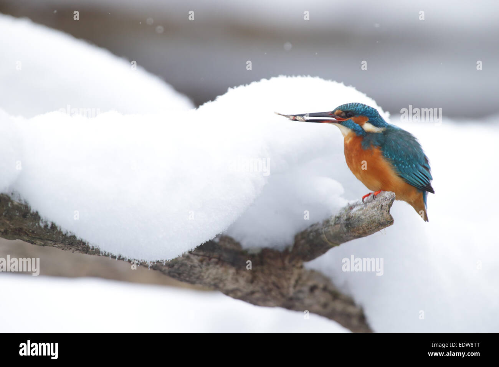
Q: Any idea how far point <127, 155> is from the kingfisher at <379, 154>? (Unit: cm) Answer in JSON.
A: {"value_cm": 19.6}
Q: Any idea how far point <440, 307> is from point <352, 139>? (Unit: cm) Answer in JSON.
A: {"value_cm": 17.7}
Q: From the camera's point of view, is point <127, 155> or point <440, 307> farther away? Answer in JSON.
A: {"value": "point <440, 307>"}
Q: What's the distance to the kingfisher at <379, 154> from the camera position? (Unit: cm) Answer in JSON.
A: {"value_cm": 41.5}
